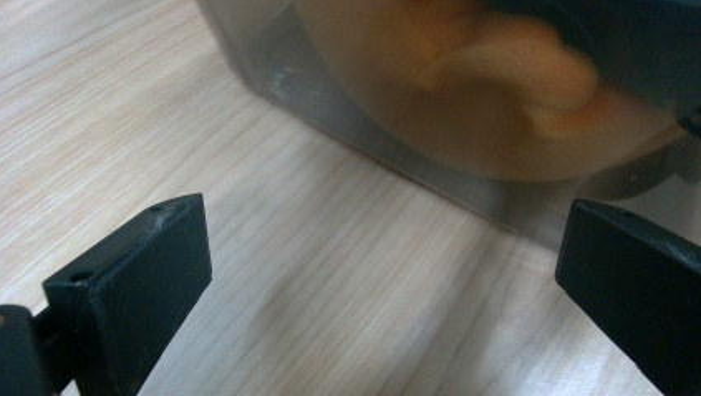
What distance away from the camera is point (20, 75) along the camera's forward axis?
0.515 feet

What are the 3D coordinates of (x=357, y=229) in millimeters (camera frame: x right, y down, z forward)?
(2, 11, 131)

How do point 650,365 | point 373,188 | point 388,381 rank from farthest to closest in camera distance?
point 373,188
point 388,381
point 650,365

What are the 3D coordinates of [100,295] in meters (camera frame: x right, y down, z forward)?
(-0.039, 0.015, 0.056)

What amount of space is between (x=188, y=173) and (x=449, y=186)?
10.0 centimetres

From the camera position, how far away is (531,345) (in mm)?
116

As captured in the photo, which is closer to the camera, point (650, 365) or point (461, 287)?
point (650, 365)

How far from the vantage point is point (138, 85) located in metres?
0.16

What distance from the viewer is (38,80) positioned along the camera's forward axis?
0.16 meters

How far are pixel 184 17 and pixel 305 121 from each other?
3.46 inches

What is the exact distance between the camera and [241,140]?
146mm

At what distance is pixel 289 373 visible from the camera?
111 mm

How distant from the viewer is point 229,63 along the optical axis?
161 millimetres

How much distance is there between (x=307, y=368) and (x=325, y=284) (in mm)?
27

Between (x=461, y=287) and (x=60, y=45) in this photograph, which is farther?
(x=60, y=45)

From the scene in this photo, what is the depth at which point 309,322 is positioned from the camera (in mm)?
117

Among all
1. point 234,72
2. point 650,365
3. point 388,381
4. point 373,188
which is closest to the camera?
point 650,365

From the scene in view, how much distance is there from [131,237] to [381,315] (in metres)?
0.08

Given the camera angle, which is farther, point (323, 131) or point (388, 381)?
point (323, 131)

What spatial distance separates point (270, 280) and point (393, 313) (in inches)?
1.68

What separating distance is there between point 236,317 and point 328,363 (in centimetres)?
3.4

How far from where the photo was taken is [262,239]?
0.13 m

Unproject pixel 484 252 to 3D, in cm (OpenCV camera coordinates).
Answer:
(4.8, 2.0, 12.9)
